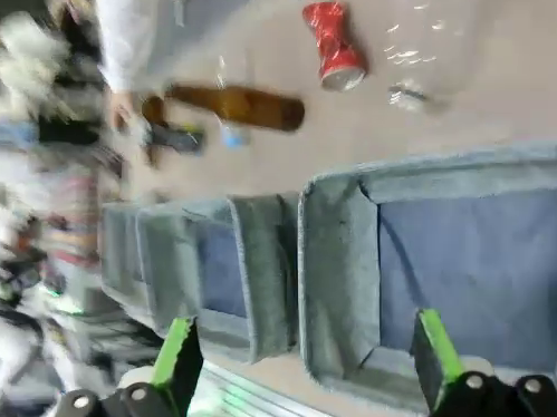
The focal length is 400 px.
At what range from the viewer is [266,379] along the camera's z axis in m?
0.587

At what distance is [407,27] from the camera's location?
1.349 feet

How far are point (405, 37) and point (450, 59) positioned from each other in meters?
0.067

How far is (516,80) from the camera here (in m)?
0.318

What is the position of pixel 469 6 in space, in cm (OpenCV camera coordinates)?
(19.5, -21.1, 35.0)

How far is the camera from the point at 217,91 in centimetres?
46.8

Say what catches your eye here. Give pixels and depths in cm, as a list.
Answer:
- red can [332, 41]: 44.8 cm
- Can basket [332, 265]: 43.7 cm

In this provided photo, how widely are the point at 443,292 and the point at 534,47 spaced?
255mm

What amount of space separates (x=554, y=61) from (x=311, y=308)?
1.121 ft

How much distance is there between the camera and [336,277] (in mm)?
441

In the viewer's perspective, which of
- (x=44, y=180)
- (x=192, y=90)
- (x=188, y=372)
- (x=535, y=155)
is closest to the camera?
(x=188, y=372)

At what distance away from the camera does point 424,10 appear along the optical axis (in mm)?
392

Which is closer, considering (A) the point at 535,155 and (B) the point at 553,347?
(A) the point at 535,155

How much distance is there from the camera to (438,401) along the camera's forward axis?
3.93 inches

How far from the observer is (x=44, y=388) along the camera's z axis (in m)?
3.146

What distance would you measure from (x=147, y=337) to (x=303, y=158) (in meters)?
2.192

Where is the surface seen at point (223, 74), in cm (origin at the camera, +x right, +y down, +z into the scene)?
(-10.1, -24.4, 70.6)

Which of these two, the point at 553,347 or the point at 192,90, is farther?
the point at 192,90
